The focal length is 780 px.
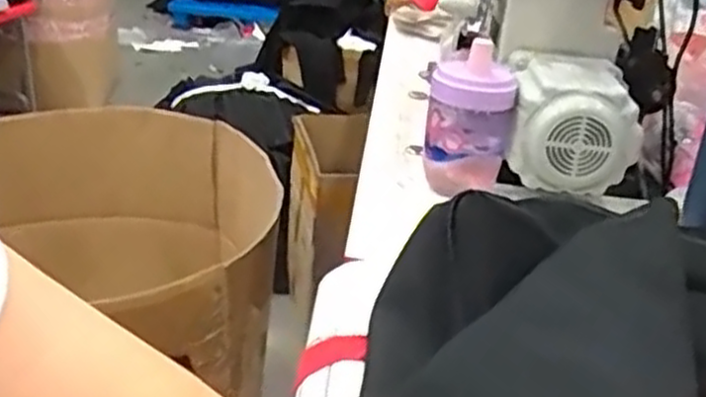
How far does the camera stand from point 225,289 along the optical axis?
1.03m

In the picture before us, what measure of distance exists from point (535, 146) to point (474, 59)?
102 millimetres

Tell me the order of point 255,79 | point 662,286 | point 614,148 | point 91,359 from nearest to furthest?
point 91,359
point 662,286
point 614,148
point 255,79

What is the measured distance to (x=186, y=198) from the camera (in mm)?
1607

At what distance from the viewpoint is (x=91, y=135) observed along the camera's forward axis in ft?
5.56

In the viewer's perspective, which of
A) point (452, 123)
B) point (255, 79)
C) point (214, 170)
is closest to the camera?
point (452, 123)

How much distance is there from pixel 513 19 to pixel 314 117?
125.9 cm

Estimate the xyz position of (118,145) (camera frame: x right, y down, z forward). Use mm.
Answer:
(-503, -113, 1668)

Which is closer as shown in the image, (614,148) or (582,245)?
(582,245)

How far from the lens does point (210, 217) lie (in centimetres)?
157.7

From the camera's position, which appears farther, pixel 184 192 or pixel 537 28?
pixel 184 192

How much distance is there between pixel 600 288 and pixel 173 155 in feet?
4.11

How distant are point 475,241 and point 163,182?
3.980 feet

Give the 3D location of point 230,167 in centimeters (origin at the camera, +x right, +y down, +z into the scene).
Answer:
(-23.5, -6.0, 149.5)

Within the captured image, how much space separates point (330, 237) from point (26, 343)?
1.36m

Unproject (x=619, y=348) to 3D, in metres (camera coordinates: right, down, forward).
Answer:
(0.148, 0.083, 0.433)

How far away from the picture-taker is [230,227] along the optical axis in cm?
153.2

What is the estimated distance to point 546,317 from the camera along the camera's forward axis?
0.45 meters

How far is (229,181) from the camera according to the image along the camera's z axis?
1500 mm

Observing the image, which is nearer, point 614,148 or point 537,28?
point 614,148

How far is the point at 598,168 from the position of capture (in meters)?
0.72

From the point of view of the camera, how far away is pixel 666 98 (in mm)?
817

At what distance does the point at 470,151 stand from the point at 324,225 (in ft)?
3.07
